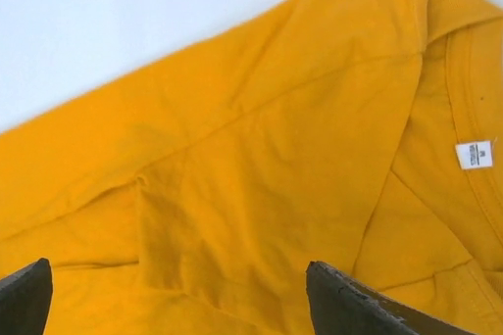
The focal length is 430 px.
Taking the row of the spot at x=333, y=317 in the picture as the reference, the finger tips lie above it.
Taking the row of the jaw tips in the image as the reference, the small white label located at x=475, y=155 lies above it.
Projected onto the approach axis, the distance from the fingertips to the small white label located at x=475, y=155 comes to 3.4 inches.
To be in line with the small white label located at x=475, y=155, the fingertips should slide 6.2 inches to the right.
